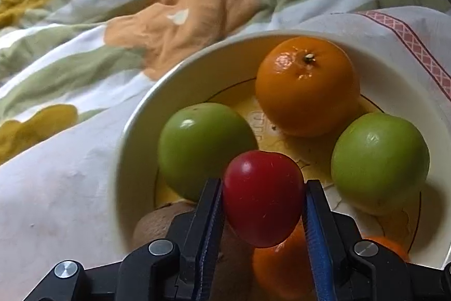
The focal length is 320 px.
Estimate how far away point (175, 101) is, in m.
0.194
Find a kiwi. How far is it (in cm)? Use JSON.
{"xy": [232, 275], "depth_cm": 12.8}
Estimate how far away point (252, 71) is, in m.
0.215
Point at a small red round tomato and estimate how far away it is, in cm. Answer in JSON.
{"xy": [264, 191], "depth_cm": 10.0}
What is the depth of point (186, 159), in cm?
14.7
